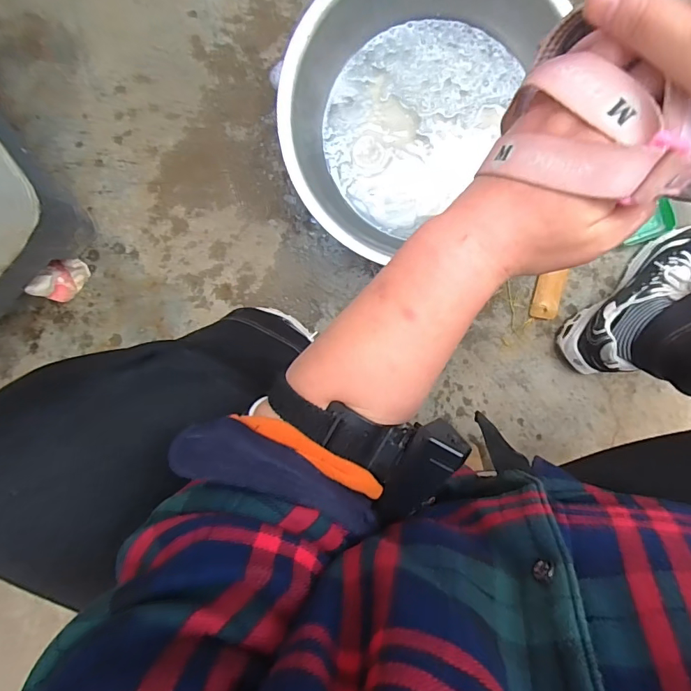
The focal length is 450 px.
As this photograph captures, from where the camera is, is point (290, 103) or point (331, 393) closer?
point (331, 393)

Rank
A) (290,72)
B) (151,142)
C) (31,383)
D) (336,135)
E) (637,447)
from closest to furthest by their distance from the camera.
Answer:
(31,383), (637,447), (290,72), (336,135), (151,142)

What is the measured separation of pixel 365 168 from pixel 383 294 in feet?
1.390

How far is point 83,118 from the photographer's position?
692 millimetres

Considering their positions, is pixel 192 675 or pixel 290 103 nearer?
pixel 192 675

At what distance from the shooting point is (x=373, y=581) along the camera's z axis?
19.6 centimetres

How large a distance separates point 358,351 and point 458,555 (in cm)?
11.5

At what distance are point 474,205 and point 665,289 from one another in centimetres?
44.3

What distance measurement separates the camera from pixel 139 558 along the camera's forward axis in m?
0.219

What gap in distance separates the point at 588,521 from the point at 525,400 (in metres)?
0.457

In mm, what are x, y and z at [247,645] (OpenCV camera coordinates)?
(-36, 112, 173)

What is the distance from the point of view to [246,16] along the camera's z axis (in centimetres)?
63.5

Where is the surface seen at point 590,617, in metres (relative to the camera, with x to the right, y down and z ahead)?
(0.102, 0.113, 0.183)

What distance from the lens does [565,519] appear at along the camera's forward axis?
229mm

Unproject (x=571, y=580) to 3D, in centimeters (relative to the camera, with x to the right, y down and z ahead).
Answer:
(9.9, 10.2, 19.3)

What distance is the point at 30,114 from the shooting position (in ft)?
2.298

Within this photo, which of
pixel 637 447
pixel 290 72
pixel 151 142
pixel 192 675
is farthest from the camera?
pixel 151 142

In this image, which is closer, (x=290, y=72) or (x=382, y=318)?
(x=382, y=318)

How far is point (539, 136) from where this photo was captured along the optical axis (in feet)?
0.704

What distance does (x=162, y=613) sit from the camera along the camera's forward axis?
0.176 metres

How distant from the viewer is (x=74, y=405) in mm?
309

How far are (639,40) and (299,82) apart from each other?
455 millimetres

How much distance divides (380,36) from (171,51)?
304 millimetres
